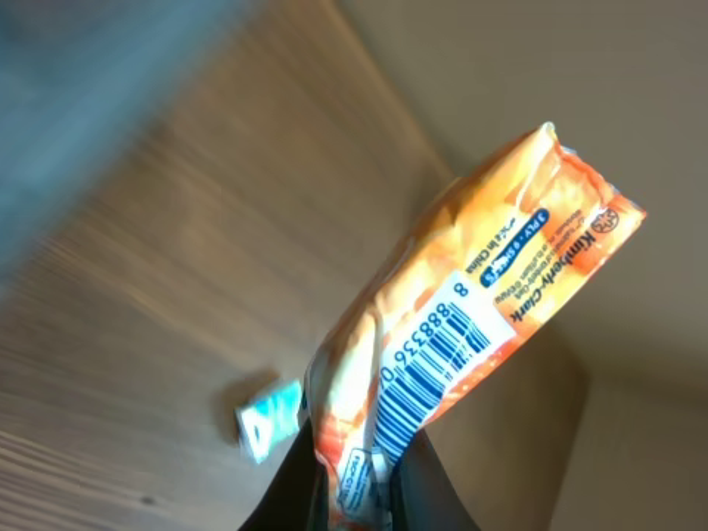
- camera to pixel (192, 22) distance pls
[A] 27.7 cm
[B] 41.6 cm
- B
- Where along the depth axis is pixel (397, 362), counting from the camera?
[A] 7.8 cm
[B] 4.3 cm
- A
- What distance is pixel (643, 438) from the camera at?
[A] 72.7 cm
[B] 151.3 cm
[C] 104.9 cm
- C
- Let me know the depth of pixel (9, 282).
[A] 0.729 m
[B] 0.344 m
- B
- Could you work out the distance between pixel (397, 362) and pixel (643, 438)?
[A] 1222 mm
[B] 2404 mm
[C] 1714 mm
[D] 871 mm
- A
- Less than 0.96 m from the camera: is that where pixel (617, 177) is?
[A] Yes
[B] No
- A
